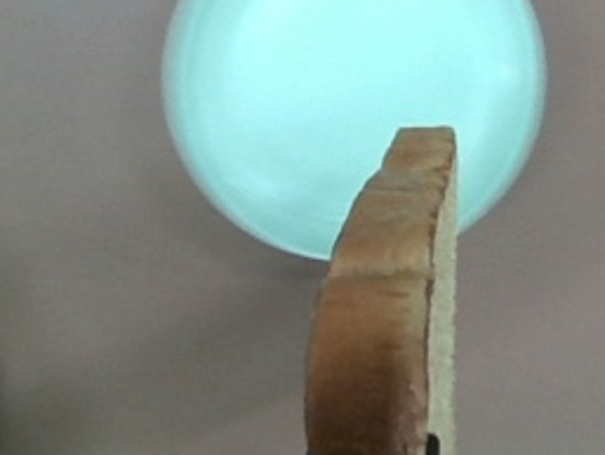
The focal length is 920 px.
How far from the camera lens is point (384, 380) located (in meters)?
0.142

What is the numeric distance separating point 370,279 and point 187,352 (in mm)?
402

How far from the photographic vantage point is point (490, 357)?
56.0cm

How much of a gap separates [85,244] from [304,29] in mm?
168

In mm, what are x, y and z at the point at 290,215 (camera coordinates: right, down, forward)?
(-5, -7, 513)

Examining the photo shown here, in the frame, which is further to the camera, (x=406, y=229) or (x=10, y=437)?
(x=10, y=437)

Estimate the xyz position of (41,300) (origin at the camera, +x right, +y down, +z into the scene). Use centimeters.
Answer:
(-14.1, 3.8, 53.0)

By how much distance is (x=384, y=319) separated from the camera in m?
0.147

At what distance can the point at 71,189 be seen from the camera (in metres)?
0.514

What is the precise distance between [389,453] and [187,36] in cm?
36.7

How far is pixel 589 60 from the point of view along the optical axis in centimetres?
51.2

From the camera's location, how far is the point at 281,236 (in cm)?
50.8

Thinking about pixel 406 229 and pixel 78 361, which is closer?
pixel 406 229

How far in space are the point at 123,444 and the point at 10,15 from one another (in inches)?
9.80

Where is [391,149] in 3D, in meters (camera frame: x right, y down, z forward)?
(0.020, -0.018, 0.205)

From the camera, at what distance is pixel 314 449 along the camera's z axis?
0.146 metres

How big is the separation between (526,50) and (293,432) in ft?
0.867

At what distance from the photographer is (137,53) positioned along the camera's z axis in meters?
0.495

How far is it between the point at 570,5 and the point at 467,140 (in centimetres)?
9.8

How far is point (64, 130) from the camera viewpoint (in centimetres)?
50.4
